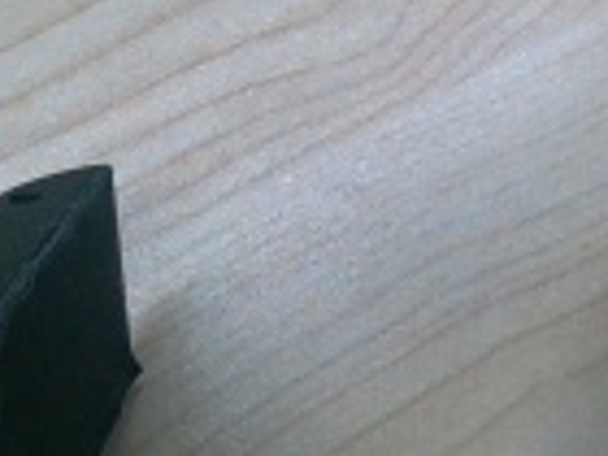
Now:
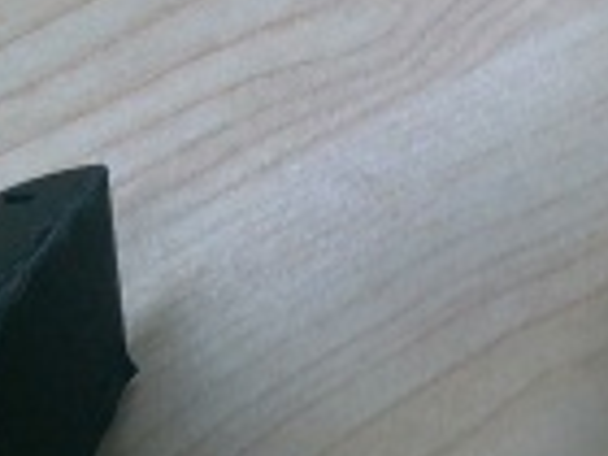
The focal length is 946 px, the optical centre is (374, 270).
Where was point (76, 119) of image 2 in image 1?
[67, 129]
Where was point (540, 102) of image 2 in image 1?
[534, 111]
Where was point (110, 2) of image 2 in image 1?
[102, 11]
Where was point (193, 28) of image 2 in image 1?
[185, 37]
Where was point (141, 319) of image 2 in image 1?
[131, 331]
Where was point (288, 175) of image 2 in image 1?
[280, 186]
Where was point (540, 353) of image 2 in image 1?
[533, 366]
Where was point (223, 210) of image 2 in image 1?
[215, 221]
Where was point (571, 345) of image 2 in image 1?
[563, 357]
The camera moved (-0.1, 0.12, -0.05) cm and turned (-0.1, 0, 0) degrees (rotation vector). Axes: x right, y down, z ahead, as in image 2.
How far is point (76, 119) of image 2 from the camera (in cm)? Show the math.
In image 1: (67, 129)
Lens distortion: small
Corrected for the turn = (67, 129) rotated by (0.1, 0, 0) degrees = (67, 127)
Shift in x = 67 - 76 = -9 px, too small to triangulate
Estimated depth ≈ 12.0 cm
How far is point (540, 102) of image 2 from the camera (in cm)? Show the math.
In image 1: (534, 111)
Lens distortion: small
Corrected for the turn = (534, 111) rotated by (0.1, 0, 0) degrees = (534, 109)
Shift in y = 109 - 102 = 7 px, too small to triangulate
Estimated depth ≈ 12.3 cm
